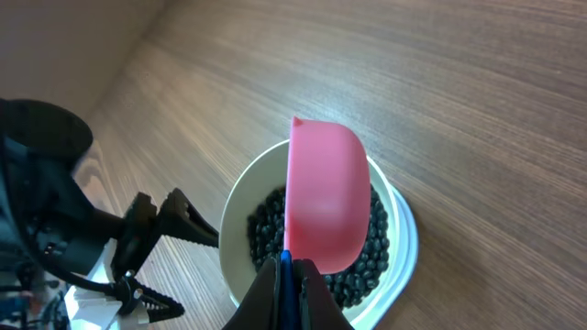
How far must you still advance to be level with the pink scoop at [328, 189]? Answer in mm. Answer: 36
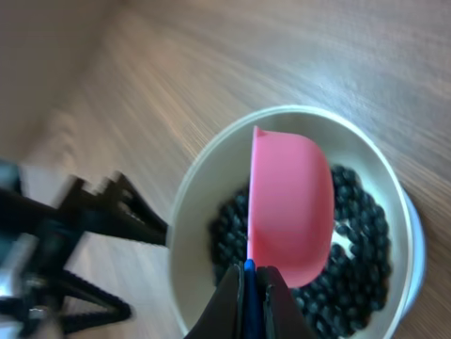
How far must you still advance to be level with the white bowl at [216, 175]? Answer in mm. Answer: 144
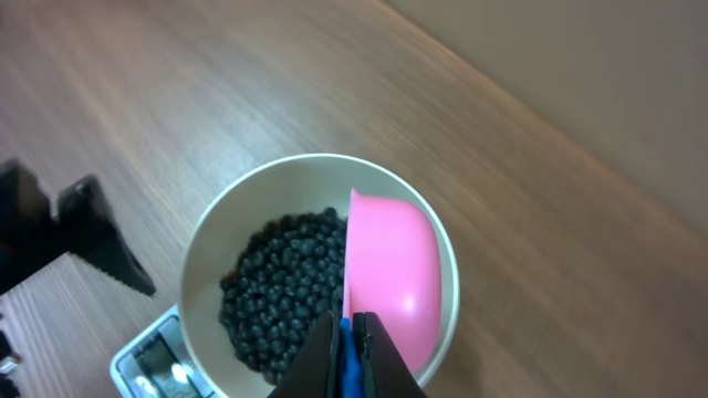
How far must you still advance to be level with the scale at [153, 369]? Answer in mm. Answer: 113
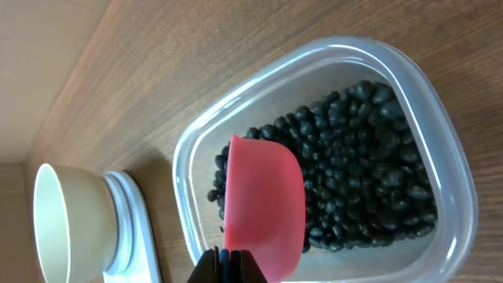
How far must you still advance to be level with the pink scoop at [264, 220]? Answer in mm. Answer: 24
